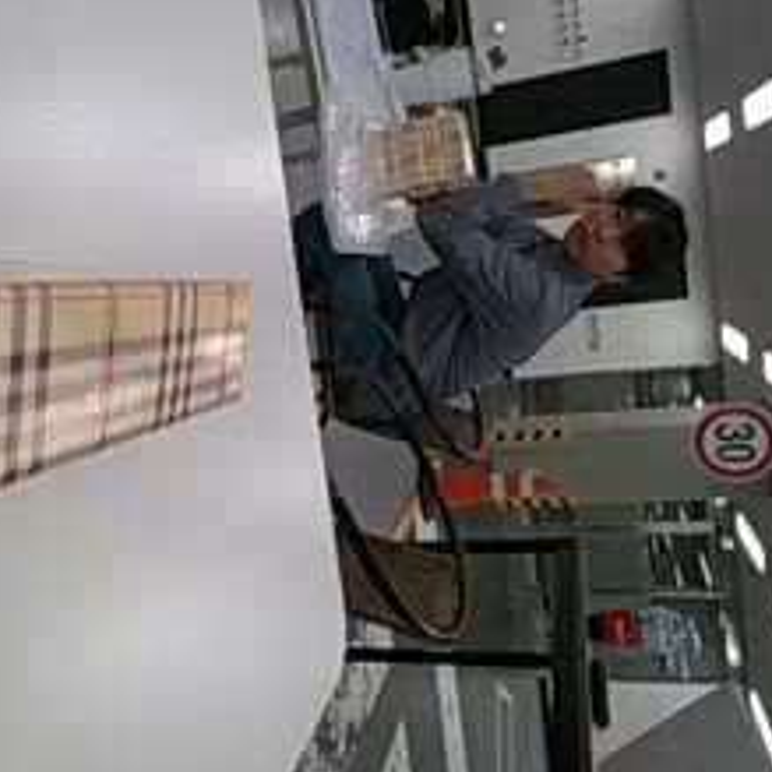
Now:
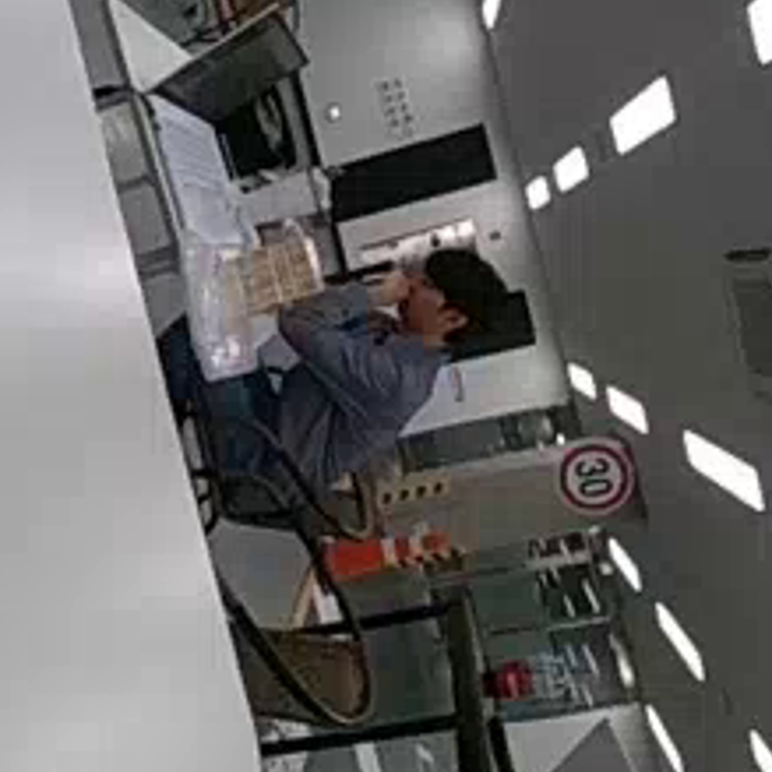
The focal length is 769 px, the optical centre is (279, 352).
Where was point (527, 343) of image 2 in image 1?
[676, 296]
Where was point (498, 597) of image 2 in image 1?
[604, 553]
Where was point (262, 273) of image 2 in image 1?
[408, 149]
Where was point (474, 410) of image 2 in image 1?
[606, 361]
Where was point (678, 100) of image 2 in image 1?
out of view
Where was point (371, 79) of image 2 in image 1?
out of view
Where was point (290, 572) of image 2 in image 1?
[393, 493]
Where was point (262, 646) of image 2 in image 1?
[360, 546]
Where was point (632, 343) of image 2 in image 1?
out of view
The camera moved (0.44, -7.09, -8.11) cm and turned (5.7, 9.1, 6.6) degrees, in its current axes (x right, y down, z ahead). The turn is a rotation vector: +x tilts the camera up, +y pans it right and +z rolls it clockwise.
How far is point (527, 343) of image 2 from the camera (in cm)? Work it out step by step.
Match in image 1: (676, 296)
Lens distortion: small
Corrected for the turn = (676, 296) rotated by (-5.7, -9.1, -6.6) degrees = (527, 338)
Disparity in y = 338 − 343 = -5 px, too small to triangulate
Estimated depth ≈ 957.6 cm
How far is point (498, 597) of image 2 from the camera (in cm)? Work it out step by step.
Match in image 1: (604, 553)
Lens distortion: small
Corrected for the turn = (604, 553) rotated by (-5.7, -9.1, -6.6) degrees = (499, 592)
Disparity in y = 592 − 597 = -5 px, too small to triangulate
Estimated depth ≈ 983.0 cm
